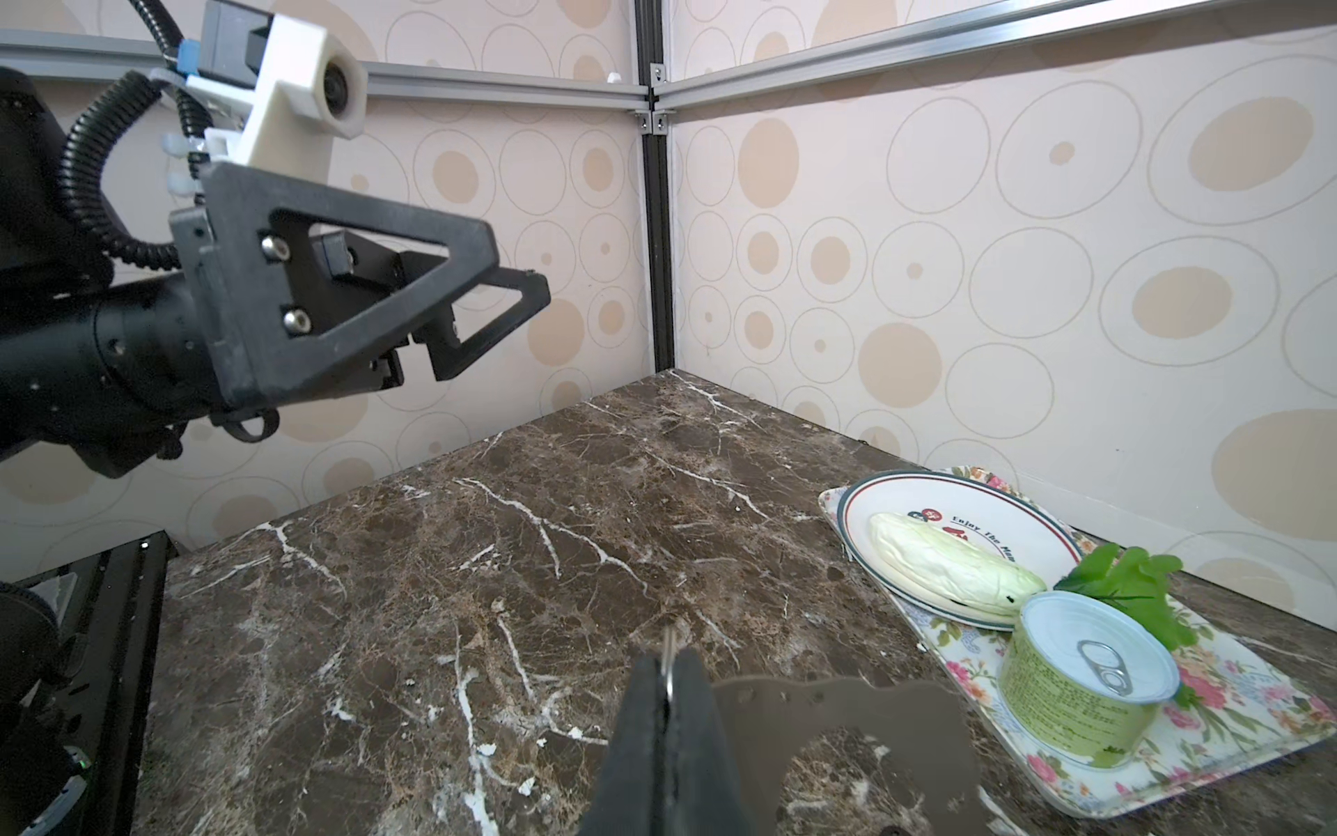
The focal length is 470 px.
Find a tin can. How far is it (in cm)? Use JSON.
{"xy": [1088, 677], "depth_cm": 27.0}
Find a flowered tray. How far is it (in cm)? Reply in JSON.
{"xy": [1209, 753], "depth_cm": 28.8}
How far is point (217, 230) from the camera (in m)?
0.135
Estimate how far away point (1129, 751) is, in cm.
27.7
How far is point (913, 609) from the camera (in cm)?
38.9
